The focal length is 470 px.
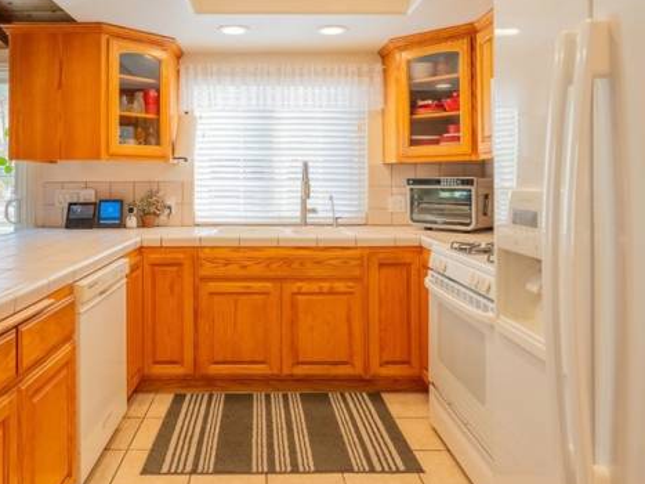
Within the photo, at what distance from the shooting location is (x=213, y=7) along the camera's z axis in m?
2.35

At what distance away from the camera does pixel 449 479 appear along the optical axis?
2016 mm

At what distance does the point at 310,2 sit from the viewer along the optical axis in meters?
2.44

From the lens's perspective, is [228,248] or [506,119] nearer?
[506,119]

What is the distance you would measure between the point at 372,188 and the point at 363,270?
0.85 metres

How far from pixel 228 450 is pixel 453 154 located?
2040 mm

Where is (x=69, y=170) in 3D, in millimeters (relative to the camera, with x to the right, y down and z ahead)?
(-1731, -486, 2973)

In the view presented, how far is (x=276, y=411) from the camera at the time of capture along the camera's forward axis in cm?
248

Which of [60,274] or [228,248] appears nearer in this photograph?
[60,274]

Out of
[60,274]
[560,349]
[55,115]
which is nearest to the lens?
[560,349]

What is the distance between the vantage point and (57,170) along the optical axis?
2.96 m

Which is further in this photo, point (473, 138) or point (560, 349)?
point (473, 138)

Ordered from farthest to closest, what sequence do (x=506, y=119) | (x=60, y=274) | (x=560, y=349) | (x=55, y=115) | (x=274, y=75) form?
(x=274, y=75)
(x=55, y=115)
(x=60, y=274)
(x=506, y=119)
(x=560, y=349)

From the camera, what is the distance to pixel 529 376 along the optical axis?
112 cm

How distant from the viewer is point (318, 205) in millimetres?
3327

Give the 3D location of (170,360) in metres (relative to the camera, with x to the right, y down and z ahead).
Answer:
(-0.86, 0.65, 2.58)

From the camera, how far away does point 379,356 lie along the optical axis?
2721 mm

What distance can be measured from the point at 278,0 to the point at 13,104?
166 centimetres

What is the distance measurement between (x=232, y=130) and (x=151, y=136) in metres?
0.59

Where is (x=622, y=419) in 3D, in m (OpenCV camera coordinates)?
(0.47, 0.27, 0.82)

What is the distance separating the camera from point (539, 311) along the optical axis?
1209 mm

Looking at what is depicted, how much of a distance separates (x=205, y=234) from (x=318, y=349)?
91cm

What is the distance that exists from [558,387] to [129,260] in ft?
6.48
